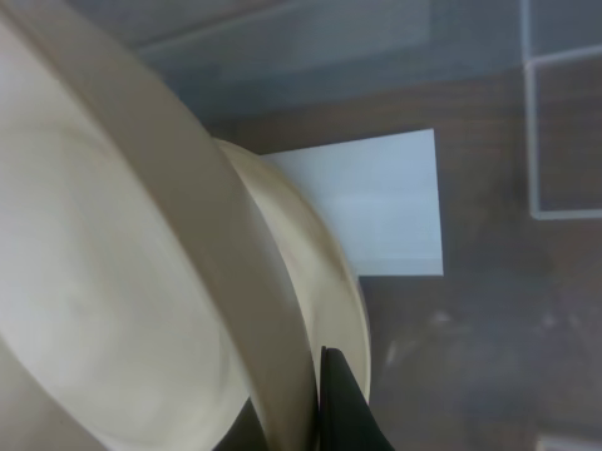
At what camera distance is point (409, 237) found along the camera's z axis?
20.9cm

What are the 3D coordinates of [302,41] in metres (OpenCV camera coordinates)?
(0.001, -0.103, 0.228)

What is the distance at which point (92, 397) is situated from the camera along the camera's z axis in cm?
15.1

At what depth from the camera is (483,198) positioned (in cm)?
19.4

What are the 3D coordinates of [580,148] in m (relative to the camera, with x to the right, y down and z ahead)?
(0.122, -0.034, 0.177)

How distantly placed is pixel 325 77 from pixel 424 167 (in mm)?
74

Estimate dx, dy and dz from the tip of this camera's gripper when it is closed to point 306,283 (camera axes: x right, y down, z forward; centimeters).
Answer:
(0.4, -0.3, 12.4)

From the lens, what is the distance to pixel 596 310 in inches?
7.03

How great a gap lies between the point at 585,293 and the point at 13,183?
22.5cm

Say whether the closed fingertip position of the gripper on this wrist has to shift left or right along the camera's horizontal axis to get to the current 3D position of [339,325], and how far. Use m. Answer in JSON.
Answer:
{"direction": "right", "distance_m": 0.022}

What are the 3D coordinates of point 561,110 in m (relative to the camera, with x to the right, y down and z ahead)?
(0.115, -0.051, 0.180)

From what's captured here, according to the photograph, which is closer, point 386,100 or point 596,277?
point 596,277

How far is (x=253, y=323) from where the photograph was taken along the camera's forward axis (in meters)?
0.071

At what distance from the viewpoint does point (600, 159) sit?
175 mm

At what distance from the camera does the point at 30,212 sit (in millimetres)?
125

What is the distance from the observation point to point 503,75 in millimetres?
188

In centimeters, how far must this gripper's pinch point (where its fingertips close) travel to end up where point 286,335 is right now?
2.1

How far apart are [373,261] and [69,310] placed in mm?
142

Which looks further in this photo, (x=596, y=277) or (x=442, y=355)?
(x=442, y=355)

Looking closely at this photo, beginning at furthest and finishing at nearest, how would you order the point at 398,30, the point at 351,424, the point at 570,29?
the point at 398,30 > the point at 570,29 > the point at 351,424

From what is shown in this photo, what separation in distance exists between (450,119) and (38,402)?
0.217m

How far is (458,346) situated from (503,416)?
0.038 metres

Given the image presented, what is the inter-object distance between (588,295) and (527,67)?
0.347 ft

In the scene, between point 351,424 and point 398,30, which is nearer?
point 351,424

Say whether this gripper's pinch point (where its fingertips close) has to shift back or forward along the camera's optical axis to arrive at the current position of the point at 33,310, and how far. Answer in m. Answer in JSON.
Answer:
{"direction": "forward", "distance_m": 0.047}

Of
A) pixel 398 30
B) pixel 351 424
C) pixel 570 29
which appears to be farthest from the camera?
pixel 398 30

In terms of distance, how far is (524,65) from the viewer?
18.5 cm
